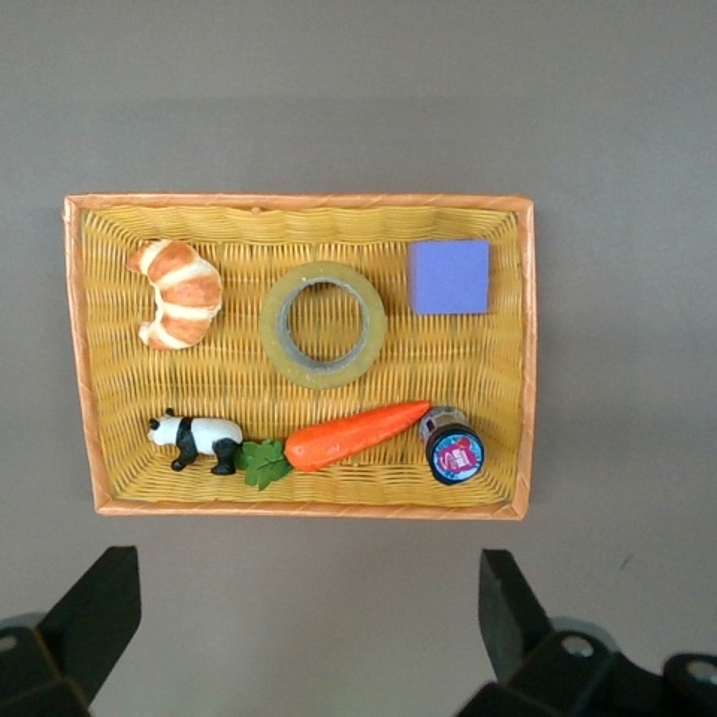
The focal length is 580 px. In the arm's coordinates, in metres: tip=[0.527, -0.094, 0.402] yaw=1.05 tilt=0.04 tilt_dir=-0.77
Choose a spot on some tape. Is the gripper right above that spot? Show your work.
Tape: pixel (315, 374)
Where the gripper would land: (338, 383)
Error right in the image ≈ -0.019 m
Error up in the image ≈ 0.010 m
Image right, in the arm's axes = (cos(yaw), sin(yaw)) = (cos(1.05), sin(1.05)) = (0.498, 0.867)
Image up, in the arm's axes = (-sin(yaw), cos(yaw)) = (-0.867, 0.498)
Move = error right * image right + error up * image up = -0.019 * (0.498, 0.867) + 0.010 * (-0.867, 0.498) = (-0.018, -0.011) m
Goal = tip + move = (0.527, -0.094) + (-0.018, -0.011) = (0.509, -0.105) m
Length of the move = sqrt((-0.018)^2 + (-0.011)^2) = 0.021 m
Lined up (within 0.02 m)? 0.021 >= 0.02, so no
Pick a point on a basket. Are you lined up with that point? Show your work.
Basket: pixel (471, 365)
Where the gripper would land: (338, 383)
Error right in the image ≈ 0.126 m
Error up in the image ≈ 0.009 m
Image right, in the arm's axes = (cos(yaw), sin(yaw)) = (cos(1.05), sin(1.05)) = (0.498, 0.867)
Image up, in the arm's axes = (-sin(yaw), cos(yaw)) = (-0.867, 0.498)
Move = error right * image right + error up * image up = 0.126 * (0.498, 0.867) + 0.009 * (-0.867, 0.498) = (0.055, 0.114) m
Goal = tip + move = (0.527, -0.094) + (0.055, 0.114) = (0.582, 0.020) m
Length of the move = sqrt(0.055^2 + 0.114^2) = 0.127 m
Lined up (within 0.02 m)? 0.127 >= 0.02, so no
